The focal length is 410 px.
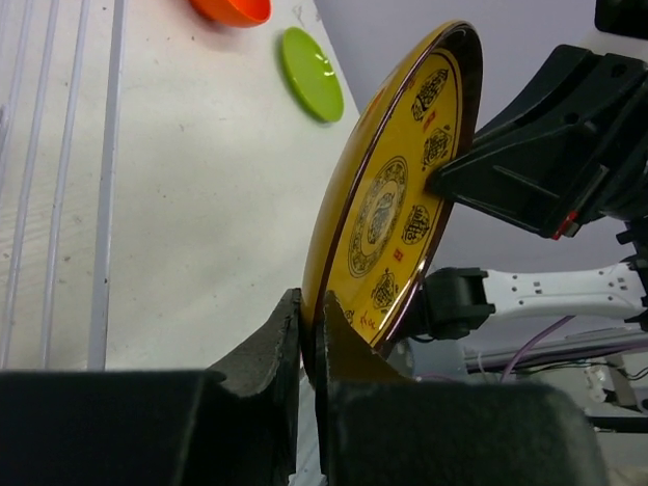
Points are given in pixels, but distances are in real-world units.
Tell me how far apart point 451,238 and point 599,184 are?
0.609 metres

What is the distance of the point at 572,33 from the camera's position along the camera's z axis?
0.635m

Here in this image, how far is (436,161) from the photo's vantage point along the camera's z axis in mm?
209

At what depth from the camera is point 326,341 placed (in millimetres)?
92

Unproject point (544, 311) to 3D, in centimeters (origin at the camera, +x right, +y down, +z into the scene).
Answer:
(27.6, 8.5, 49.7)

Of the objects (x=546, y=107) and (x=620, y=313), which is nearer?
(x=546, y=107)

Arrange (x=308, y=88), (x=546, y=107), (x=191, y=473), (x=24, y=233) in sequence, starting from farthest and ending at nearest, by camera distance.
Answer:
(x=308, y=88)
(x=24, y=233)
(x=546, y=107)
(x=191, y=473)

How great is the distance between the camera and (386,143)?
162 millimetres

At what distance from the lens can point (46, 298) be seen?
0.795 ft

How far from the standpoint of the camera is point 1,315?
22.8cm

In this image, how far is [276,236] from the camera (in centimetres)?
45.3

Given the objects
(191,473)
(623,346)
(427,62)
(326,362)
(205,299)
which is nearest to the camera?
(191,473)

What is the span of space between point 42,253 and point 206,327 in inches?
5.21

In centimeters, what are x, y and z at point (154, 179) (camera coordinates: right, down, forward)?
(-14.2, -5.3, 33.9)

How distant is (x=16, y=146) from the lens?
10.21 inches

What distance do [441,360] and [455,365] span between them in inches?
2.86

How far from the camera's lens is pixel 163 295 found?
31.5 centimetres

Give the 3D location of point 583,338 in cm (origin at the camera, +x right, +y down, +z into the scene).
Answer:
(51.4, 18.9, 78.4)

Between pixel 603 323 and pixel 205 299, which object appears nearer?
pixel 205 299

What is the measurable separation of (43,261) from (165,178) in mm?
124

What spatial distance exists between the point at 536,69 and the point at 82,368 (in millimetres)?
755

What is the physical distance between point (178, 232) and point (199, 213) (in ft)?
0.109

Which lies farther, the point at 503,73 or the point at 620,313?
the point at 503,73
